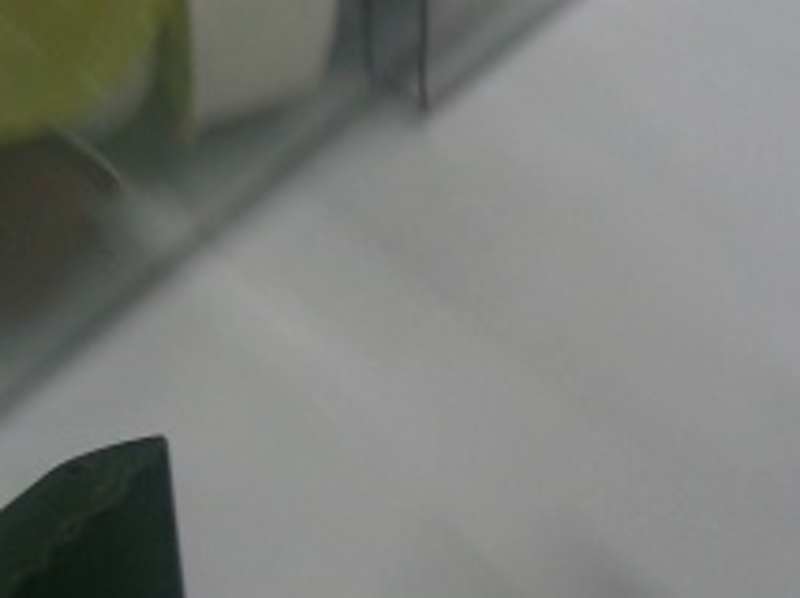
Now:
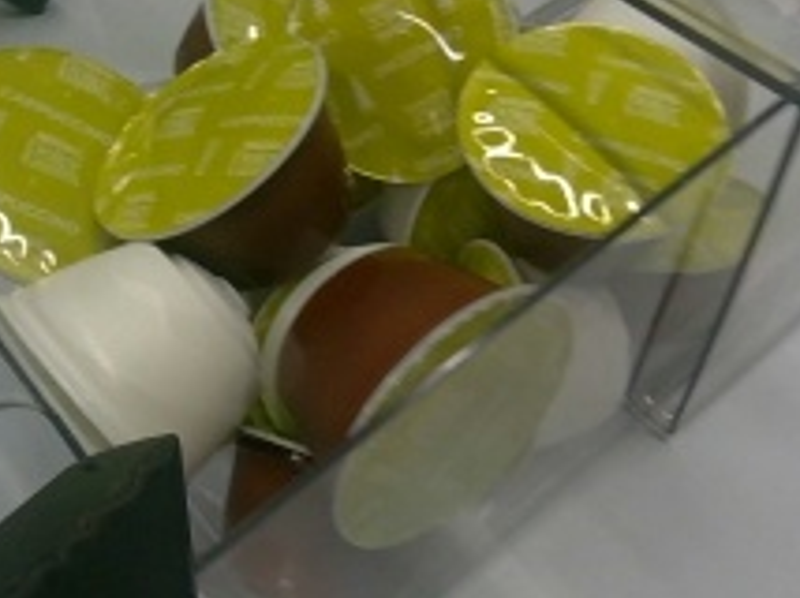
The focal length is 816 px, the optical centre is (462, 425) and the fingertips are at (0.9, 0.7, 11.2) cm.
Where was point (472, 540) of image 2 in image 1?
[154, 234]
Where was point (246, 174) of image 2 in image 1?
out of view
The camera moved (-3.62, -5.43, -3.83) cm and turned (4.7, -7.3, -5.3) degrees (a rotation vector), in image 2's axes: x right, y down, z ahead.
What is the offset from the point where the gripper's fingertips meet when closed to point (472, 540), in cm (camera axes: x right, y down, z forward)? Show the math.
In image 1: (154, 234)
Lens distortion: small
Without the rotation = (154, 234) rotated by (-4.7, 7.3, 5.3) degrees = (286, 288)
Shift in y = 288 - 540 = -252 px
Pixels from centre = 288 - 425 = -137 px
Depth = (focal length × move down - pixels from centre × move ahead) / shift = (816 × (-5.43) - (-137) × (-3.83)) / (-252) = (-4430.88 - 524.71) / (-252) = -4955.59 / (-252) = 19.7 cm
Right of the camera = (x - centre x) × depth / focal length = (472 - 462) × 19.7 / 816 = 0.2 cm
Down from the camera = (y - centre y) × depth / focal length = (540 - 425) × 19.7 / 816 = 2.8 cm
From the fingertips = (right, down, depth) - fingertips = (0.2, 2.8, 19.7) - (0.9, 0.7, 11.2) = (-0.7, 2.1, 8.5) cm
Between the fingers? no
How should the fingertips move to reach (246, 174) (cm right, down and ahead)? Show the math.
In image 1: out of view, so can't triangulate
Depth ≈ 14.3 cm
Right of the camera = (x - centre x) × depth / focal length = (246 - 462) × 14.3 / 816 = -3.8 cm
Down from the camera = (y - centre y) × depth / focal length = (174 - 425) × 14.3 / 816 = -4.4 cm
From the fingertips = (right, down, depth) - fingertips = (-3.8, -4.4, 14.3) - (0.9, 0.7, 11.2) = (-4.7, -5.1, 3.1) cm
Between the fingers? no
